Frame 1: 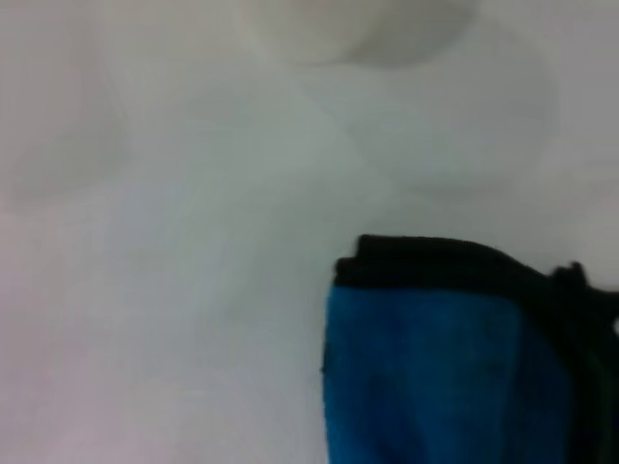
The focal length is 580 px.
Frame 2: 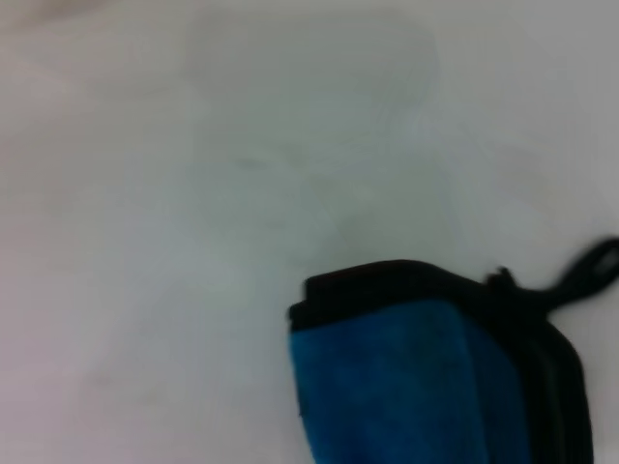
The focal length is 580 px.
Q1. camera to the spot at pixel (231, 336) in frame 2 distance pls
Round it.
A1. 20 cm from the camera.

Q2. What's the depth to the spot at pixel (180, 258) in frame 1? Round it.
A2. Estimated at 22 cm.

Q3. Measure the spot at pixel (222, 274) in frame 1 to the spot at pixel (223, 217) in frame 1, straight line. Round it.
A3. I get 2 cm.

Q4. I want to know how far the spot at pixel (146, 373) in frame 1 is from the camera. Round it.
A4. 21 cm or so.

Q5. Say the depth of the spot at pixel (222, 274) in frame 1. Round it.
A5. About 22 cm.

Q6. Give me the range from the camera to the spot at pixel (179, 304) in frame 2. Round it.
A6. Roughly 20 cm.

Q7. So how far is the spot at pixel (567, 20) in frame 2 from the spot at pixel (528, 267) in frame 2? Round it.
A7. 11 cm

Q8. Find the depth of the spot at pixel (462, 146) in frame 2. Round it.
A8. 22 cm from the camera.

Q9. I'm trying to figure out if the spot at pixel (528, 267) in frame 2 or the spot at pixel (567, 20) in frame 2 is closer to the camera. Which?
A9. The spot at pixel (528, 267) in frame 2 is closest.

